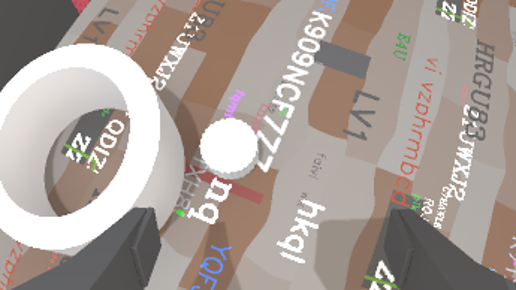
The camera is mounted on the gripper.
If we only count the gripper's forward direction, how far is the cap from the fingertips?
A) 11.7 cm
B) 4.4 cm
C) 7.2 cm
C

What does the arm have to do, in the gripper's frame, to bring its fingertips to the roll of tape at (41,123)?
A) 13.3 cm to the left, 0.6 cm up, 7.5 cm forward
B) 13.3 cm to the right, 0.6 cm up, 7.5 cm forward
A

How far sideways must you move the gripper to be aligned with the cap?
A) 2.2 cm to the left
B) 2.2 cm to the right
A

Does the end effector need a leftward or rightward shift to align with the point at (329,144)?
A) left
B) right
B

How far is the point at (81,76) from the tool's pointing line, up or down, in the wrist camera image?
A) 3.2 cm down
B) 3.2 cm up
B

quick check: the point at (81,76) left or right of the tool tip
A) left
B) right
A

